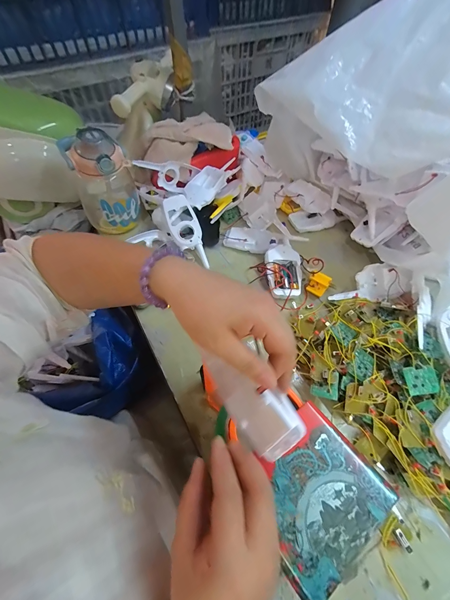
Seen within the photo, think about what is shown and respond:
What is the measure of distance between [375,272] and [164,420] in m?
0.46

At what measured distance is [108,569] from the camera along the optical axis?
19.7 cm

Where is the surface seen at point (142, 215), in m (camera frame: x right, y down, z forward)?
(-0.182, -0.185, 0.567)

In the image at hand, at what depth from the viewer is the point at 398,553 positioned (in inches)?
10.80

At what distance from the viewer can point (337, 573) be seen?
0.20 m

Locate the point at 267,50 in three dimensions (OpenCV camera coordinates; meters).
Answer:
(0.169, -0.991, 1.019)

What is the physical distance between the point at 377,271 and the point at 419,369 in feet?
0.60

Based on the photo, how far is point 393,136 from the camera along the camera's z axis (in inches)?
12.33

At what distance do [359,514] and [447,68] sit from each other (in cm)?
47.5

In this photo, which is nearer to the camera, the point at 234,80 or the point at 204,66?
the point at 204,66

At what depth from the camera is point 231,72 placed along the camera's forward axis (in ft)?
3.38

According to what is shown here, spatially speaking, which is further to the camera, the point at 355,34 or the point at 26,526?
the point at 355,34

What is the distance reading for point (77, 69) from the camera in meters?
0.70

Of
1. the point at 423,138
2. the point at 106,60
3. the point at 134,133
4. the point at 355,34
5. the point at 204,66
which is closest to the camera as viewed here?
the point at 423,138

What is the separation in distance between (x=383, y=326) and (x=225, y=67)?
3.765 ft

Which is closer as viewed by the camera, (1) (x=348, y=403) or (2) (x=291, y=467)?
(2) (x=291, y=467)

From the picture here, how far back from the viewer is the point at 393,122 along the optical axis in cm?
31.6

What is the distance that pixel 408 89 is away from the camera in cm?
31.2

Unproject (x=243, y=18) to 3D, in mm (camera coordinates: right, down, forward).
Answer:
(66, -1014, 924)

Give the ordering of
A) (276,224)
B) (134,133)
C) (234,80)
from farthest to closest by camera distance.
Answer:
(234,80), (134,133), (276,224)

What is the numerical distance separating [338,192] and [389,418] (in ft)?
1.43

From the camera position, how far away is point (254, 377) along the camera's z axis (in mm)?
197

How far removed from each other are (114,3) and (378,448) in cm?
112.9
